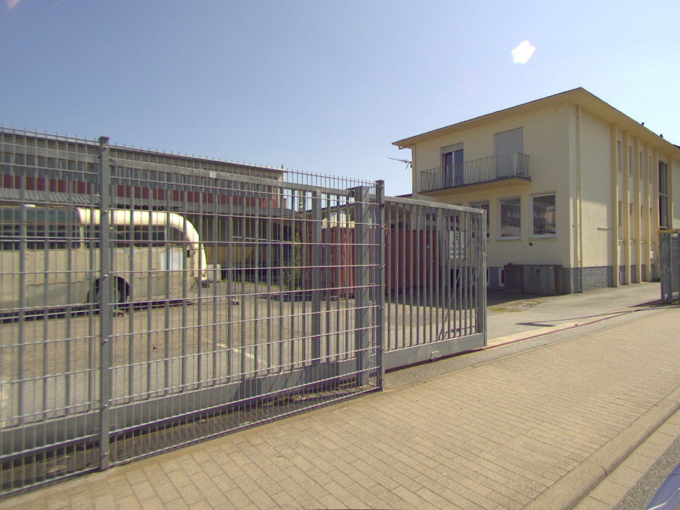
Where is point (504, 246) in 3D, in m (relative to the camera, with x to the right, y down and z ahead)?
(7.08, -0.34, 17.83)

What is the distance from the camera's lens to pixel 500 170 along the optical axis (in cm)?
1801

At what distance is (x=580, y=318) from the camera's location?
9.68 meters

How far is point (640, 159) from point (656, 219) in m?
4.18

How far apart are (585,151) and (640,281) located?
813 cm

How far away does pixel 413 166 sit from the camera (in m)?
21.8

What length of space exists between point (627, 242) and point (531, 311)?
37.7ft

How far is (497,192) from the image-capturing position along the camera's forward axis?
1806 centimetres

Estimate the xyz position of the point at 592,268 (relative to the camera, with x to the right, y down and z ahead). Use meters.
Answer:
(10.29, 0.52, 16.77)

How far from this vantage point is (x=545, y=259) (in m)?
16.4

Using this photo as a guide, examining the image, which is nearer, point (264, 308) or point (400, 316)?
point (400, 316)

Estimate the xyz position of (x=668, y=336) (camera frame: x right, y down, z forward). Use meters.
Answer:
(5.71, 1.36, 7.12)

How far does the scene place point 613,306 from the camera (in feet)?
38.3

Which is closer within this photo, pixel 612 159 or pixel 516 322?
pixel 516 322

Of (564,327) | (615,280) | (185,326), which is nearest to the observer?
(564,327)

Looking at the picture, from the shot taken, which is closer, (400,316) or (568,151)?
(400,316)

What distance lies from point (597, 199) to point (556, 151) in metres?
3.02

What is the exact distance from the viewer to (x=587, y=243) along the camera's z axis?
54.1 feet

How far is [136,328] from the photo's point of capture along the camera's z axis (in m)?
8.95

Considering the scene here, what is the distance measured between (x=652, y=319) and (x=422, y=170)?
12556mm

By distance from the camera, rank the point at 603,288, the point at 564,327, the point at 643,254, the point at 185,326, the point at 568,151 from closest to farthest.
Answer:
1. the point at 564,327
2. the point at 185,326
3. the point at 568,151
4. the point at 603,288
5. the point at 643,254

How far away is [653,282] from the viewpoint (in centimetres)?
1961

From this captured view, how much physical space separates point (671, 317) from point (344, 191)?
9.03 m
